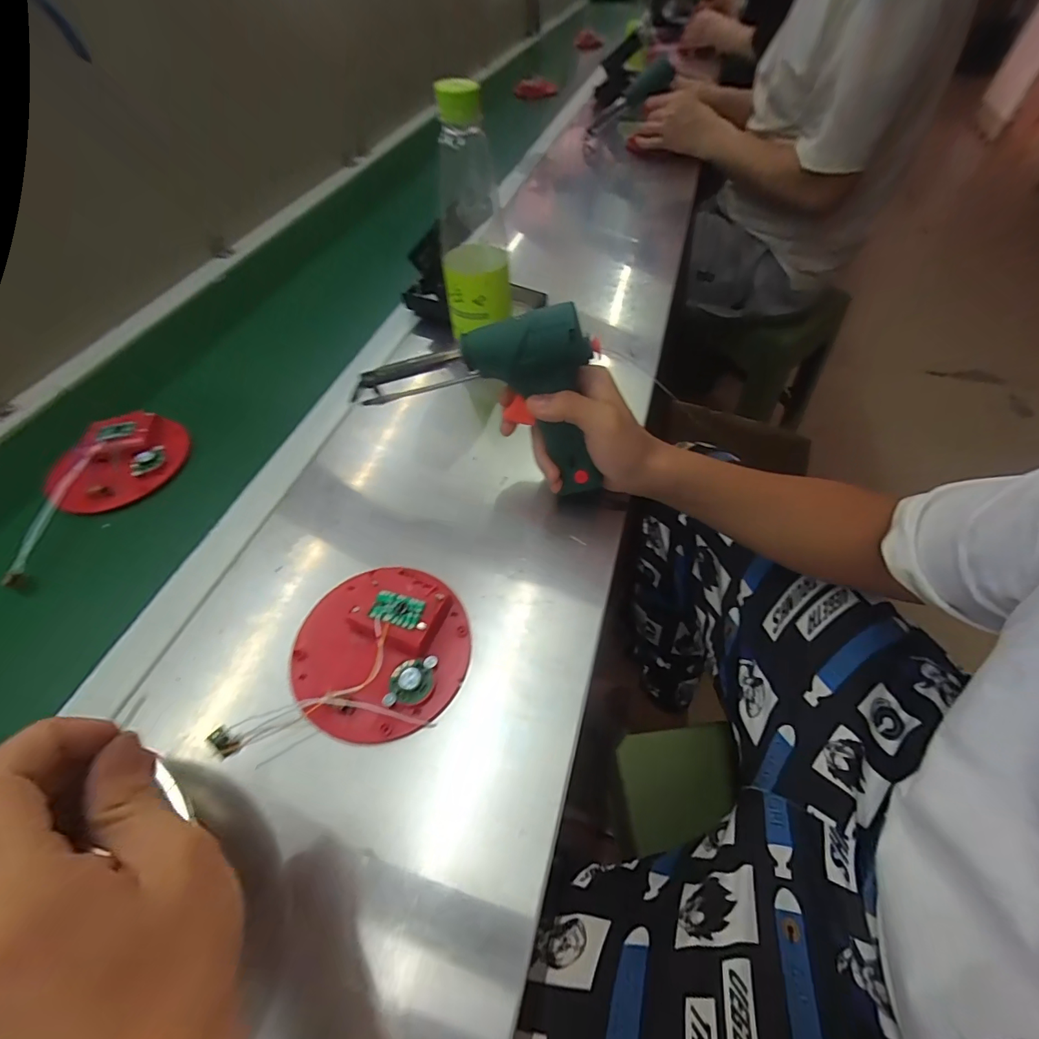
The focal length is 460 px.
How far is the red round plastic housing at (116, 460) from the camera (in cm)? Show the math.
Opposite edges: (68, 514), (166, 417)
Real size ~ 13.4 cm
Apparent size = sqrt((166 - 68)**2 + (514 - 417)**2) = 138 px
Distance from the camera = focal length * real size / apparent size = 460 * 13.4 / 138 = 44.7 cm
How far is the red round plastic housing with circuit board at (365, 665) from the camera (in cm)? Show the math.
Opposite edges: (289, 656), (471, 656)
Real size ~ 12.5 cm
Apparent size = 471 - 289 = 182 px
Distance from the camera = focal length * real size / apparent size = 460 * 12.5 / 182 = 31.6 cm
